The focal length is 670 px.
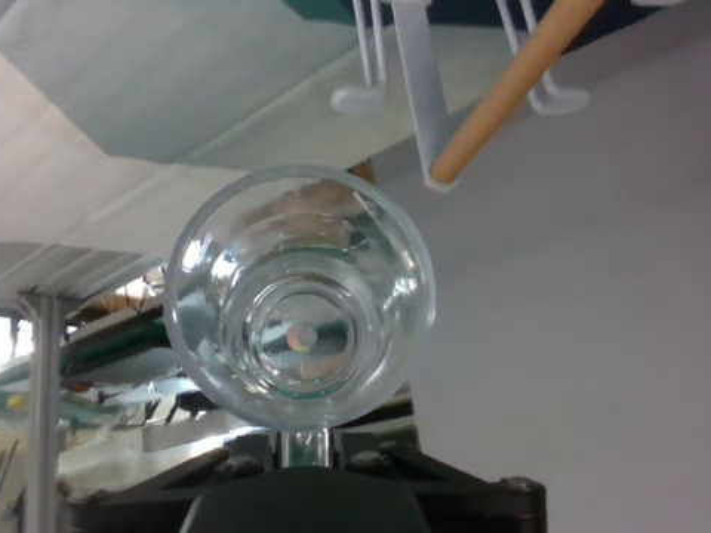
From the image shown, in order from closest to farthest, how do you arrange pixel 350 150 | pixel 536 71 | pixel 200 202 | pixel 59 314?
pixel 536 71
pixel 350 150
pixel 200 202
pixel 59 314

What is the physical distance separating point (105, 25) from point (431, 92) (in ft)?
0.803

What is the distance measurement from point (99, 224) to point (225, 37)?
0.344m

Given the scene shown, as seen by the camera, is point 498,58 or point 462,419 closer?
point 498,58

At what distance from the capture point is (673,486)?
0.662 m

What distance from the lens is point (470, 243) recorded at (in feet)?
2.662

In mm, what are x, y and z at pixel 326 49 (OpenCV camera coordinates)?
(-23, -171, 525)

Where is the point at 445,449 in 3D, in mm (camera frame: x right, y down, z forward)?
(108, 221, 821)

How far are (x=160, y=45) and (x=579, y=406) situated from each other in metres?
0.541

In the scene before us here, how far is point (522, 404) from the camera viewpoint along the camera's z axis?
2.490 ft

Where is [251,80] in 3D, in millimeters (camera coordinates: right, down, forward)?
(-86, -153, 547)

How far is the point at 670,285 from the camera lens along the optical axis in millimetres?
675

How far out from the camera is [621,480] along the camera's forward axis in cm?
69.2

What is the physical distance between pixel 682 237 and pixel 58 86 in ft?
1.917

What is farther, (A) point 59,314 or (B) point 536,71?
(A) point 59,314

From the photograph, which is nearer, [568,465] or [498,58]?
[498,58]

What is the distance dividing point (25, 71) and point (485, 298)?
53.5 cm

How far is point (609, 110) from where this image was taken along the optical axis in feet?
2.336

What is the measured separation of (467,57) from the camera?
56.4cm

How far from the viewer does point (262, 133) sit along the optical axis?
0.625 metres

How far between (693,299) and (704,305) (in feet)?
0.034

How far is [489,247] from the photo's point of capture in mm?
797

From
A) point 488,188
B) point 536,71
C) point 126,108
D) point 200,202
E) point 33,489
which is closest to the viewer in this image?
point 536,71
